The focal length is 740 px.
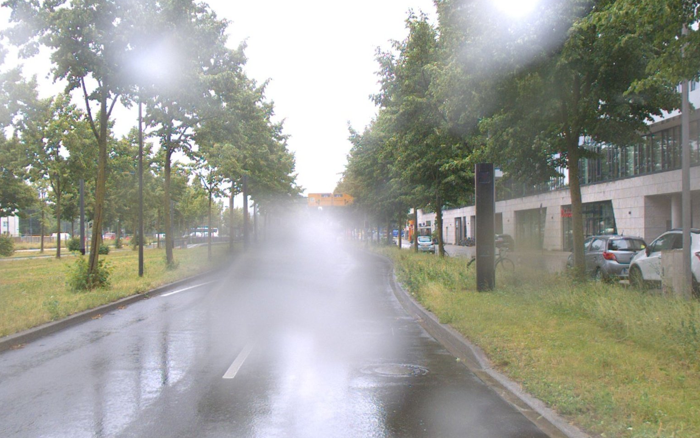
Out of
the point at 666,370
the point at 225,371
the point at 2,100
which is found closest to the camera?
the point at 666,370

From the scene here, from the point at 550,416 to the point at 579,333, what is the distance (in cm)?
359

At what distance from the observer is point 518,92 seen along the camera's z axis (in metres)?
16.3

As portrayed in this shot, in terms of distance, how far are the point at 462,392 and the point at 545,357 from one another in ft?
5.14

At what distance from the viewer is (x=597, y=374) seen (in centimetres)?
759

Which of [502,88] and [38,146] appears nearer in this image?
[502,88]

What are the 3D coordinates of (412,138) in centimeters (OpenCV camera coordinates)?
(222, -274, 2635)

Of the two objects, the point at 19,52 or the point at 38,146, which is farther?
the point at 38,146

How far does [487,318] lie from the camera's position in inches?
454

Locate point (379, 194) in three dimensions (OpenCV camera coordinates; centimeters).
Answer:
(274, -219, 6913)

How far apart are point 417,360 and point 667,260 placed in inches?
368

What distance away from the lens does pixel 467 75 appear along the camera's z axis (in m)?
16.5

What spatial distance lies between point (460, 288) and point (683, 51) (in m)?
8.78

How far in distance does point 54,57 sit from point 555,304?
1269 cm

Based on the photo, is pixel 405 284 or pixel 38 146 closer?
pixel 405 284

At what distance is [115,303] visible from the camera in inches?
576

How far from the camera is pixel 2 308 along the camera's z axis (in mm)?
13226

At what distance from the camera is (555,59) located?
52.1ft

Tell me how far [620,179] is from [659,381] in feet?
142

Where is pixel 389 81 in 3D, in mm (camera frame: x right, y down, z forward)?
(1446, -4794, 27006)

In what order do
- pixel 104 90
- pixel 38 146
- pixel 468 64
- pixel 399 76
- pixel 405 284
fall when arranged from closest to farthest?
pixel 468 64 < pixel 104 90 < pixel 405 284 < pixel 399 76 < pixel 38 146

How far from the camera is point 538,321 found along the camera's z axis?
36.4ft

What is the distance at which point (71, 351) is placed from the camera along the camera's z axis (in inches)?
357
